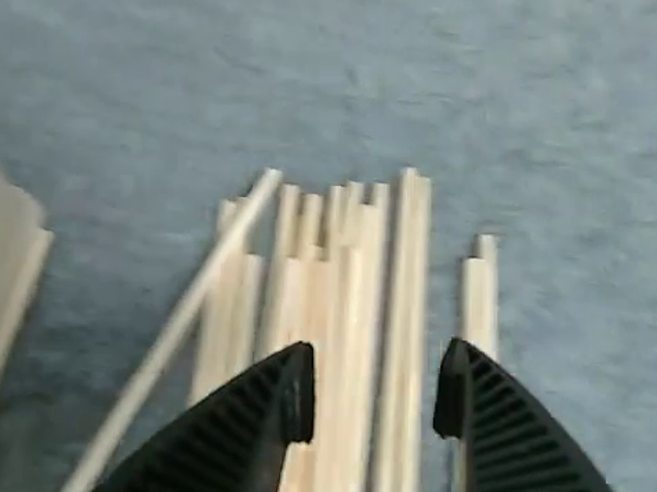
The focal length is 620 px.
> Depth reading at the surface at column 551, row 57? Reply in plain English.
From the viewpoint of this photo, the surface at column 551, row 57 is 11.9 inches away.
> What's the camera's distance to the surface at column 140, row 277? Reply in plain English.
The range from the camera to the surface at column 140, row 277 is 9.5 inches.
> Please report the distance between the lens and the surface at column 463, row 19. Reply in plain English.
Seen from the camera, the surface at column 463, row 19 lies at a depth of 12.1 inches.
